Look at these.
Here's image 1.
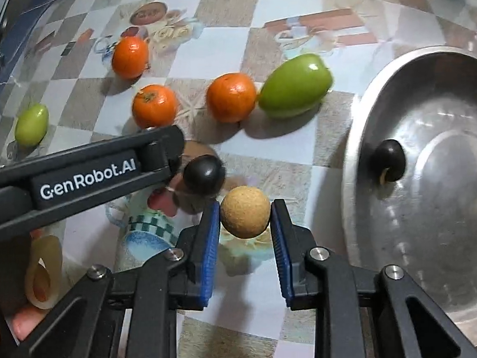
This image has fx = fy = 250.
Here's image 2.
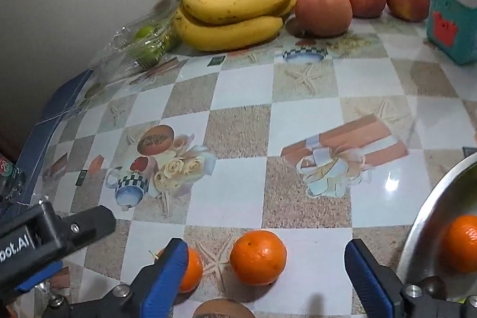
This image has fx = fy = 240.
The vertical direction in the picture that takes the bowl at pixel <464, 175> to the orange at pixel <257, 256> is down.
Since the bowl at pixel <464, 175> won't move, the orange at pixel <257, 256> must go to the right in the image to meet it.
